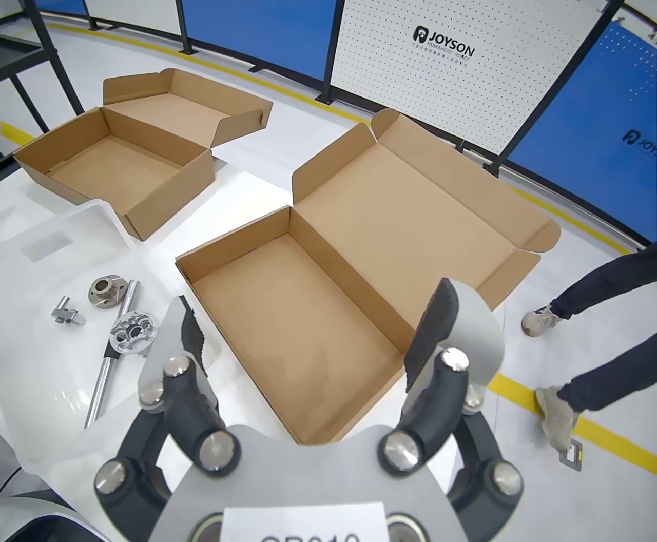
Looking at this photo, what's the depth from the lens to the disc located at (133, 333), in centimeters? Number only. 33.4
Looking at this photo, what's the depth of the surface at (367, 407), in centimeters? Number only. 28.0
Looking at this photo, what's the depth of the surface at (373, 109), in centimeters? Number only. 193.6
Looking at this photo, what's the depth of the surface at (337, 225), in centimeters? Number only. 40.4
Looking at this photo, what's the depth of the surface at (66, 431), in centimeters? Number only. 27.5
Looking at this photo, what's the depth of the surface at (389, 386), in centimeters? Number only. 29.5
